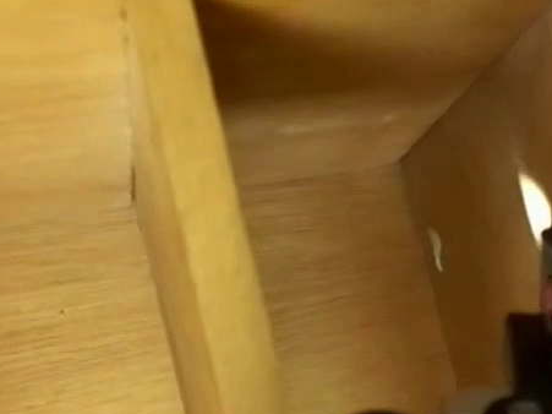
**Question:** How far off is the wooden divider located at (198,201) from whoever took this picture? Reply in plain English.
**Answer:** The wooden divider located at (198,201) is at a depth of 0.137 m.

**Question:** Tell me: pixel (28,379) or pixel (354,43), which is nearer the camera? Reply in plain English.
**Answer:** Of pixel (354,43) and pixel (28,379), the one nearer the lens is pixel (354,43).

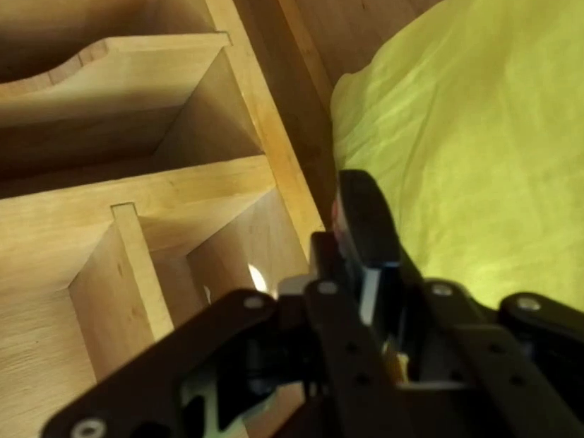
**Question:** How far off is pixel (222,299) from whoever took this picture? Reply in plain English.
**Answer:** Pixel (222,299) is at a depth of 0.121 m.

**Question:** Tell me: the shelf located at (85,203) or the remote controller located at (368,217), which is nearer the camera? Reply in plain English.
**Answer:** Of the remote controller located at (368,217) and the shelf located at (85,203), the one nearer the lens is the remote controller.

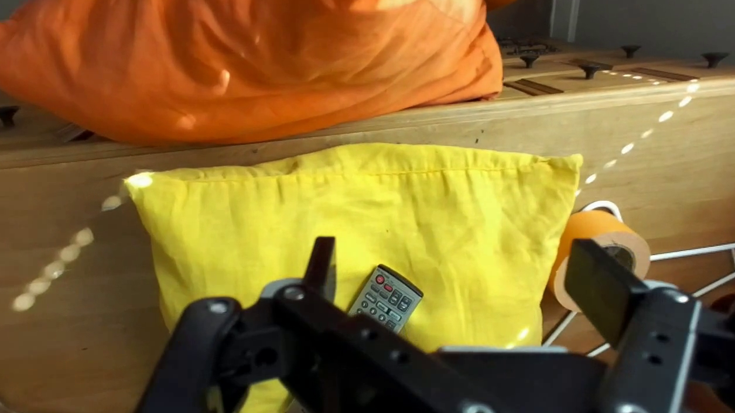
**Question:** How far off is pixel (126,51) from whoever took this picture? Reply in plain English.
**Answer:** Pixel (126,51) is at a depth of 0.309 m.

**Question:** Tell me: pixel (156,322) or the remote located at (385,299), which is nearer the camera? Reply in plain English.
**Answer:** Of the remote located at (385,299) and pixel (156,322), the one nearer the lens is the remote located at (385,299).

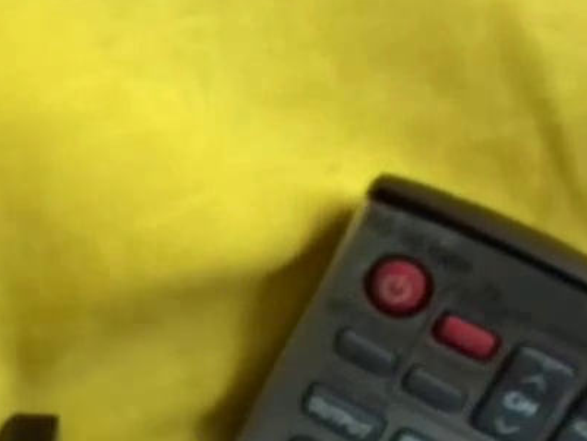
**Question:** How far off is pixel (341,153) from whoever took this picture? Reply in plain English.
**Answer:** Pixel (341,153) is at a depth of 0.161 m.

**Question:** Tell me: pixel (5,19) or pixel (505,88), which is nearer the camera? Reply in plain English.
**Answer:** Of pixel (505,88) and pixel (5,19), the one nearer the lens is pixel (5,19).

